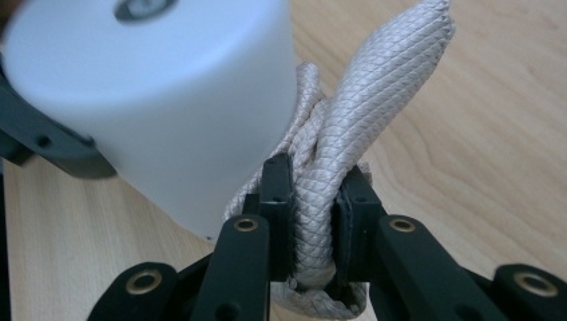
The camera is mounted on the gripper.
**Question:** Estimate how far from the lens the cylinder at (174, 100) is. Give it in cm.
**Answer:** 6.9

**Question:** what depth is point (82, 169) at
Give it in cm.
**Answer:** 7.5

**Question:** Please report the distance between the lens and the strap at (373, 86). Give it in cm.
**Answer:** 7.8

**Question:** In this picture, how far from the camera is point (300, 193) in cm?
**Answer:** 8.5

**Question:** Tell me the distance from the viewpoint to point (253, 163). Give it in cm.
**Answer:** 9.2

